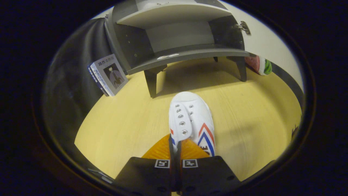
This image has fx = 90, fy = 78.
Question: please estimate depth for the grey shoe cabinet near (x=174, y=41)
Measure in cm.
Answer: 39

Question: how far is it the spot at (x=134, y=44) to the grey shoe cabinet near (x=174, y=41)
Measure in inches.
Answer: 11

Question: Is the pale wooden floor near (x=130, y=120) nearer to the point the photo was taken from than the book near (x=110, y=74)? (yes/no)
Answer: Yes

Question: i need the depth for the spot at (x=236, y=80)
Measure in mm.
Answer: 250

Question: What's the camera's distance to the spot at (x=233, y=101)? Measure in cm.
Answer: 19

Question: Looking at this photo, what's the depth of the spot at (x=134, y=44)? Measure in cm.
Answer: 22

